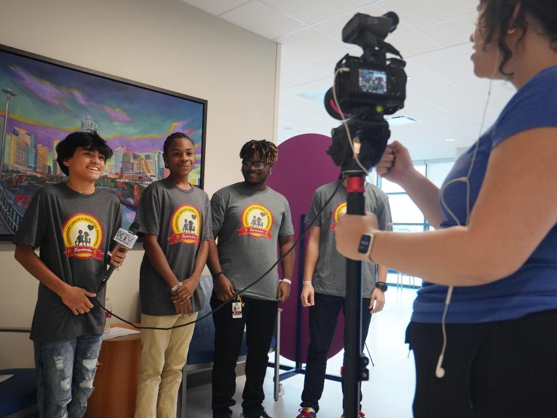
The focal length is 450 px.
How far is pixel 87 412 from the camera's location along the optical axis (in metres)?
2.33

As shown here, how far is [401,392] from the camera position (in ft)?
10.3

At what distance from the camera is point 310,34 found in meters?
3.88

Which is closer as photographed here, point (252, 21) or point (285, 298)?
point (285, 298)

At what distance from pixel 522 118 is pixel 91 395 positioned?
2.41 meters

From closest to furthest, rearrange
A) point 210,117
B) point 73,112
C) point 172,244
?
1. point 172,244
2. point 73,112
3. point 210,117

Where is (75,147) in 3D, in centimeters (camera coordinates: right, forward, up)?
(-94, 210, 28)

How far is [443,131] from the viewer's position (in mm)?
7338

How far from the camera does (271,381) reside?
11.0ft

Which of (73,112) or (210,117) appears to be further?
(210,117)

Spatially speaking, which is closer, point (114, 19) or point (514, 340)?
point (514, 340)

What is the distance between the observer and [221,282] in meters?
2.50

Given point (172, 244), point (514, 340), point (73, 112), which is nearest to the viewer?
point (514, 340)

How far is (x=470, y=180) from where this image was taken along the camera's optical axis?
0.71 m

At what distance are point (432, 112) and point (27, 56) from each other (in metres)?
5.13

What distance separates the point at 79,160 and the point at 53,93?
0.87 metres

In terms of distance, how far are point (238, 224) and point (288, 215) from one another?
39 centimetres

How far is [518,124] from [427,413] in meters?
0.47

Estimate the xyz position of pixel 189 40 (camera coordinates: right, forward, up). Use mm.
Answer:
(-676, 3445, 1286)

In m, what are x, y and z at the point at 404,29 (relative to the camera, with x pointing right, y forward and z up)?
(1.04, 3.72, 1.49)

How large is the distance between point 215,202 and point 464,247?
218cm

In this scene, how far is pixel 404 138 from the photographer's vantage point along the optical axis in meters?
7.90

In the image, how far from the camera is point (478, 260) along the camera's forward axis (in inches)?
23.5
